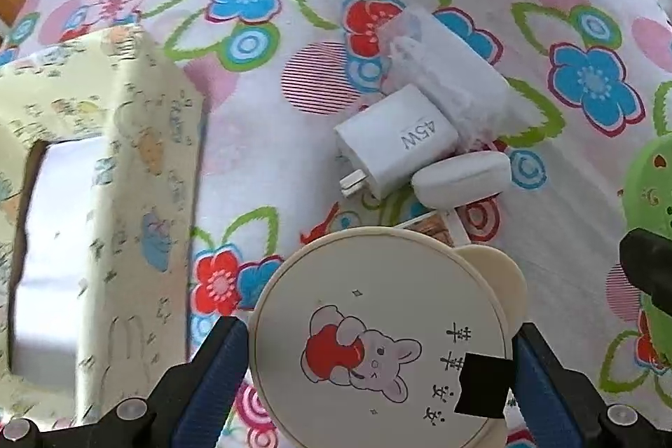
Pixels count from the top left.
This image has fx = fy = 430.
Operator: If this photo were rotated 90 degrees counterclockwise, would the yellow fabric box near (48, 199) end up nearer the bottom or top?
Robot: bottom
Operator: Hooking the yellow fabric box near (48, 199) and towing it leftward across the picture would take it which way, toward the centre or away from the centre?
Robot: away from the centre
